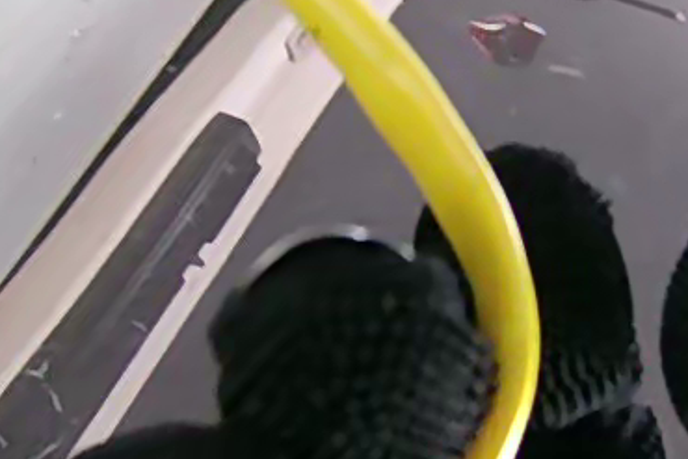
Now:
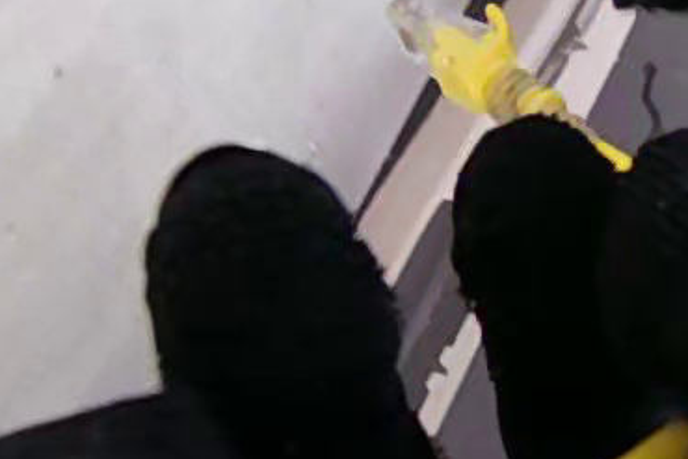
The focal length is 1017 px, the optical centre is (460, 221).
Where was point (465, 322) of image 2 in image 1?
[226, 220]
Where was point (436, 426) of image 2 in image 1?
[186, 309]
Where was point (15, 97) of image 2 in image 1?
out of view
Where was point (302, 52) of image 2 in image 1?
out of view
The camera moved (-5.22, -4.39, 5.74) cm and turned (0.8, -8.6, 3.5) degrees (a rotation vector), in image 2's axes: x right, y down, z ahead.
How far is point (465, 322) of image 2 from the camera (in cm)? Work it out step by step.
In image 1: (226, 220)
Lens distortion: small
Corrected for the turn = (226, 220) rotated by (-0.8, 8.6, -3.5) degrees = (383, 243)
Parallax in x = 383 − 465 = -82 px
Pixels from centre = 383 − 460 = -77 px
Depth = (focal length × move right − pixels from centre × move ahead) ÷ parallax = (1017 × (-5.22) − (-77) × 5.74) ÷ (-82) = (-5308.74 − (-441.98)) ÷ (-82) = -4866.76 ÷ (-82) = 59.4 cm
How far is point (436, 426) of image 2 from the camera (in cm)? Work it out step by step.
In image 1: (186, 309)
Lens distortion: small
Corrected for the turn = (186, 309) rotated by (-0.8, 8.6, -3.5) degrees = (350, 332)
Parallax in y = 332 − 426 = -94 px
Pixels from centre = 332 − 221 = 111 px
Depth = (focal length × move down − pixels from centre × move ahead) ÷ parallax = (1017 × (-4.39) − 111 × 5.74) ÷ (-94) = (-4464.63 − 637.14) ÷ (-94) = -5101.77 ÷ (-94) = 54.3 cm
